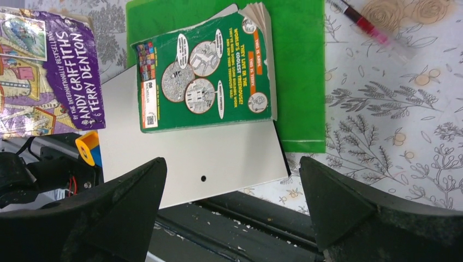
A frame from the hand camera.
> Please determine the vector pointing from the gripper's fingertips to the book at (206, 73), with components in cm along the camera axes (x right, y down, z forward).
(-3.3, -9.4, 14.8)
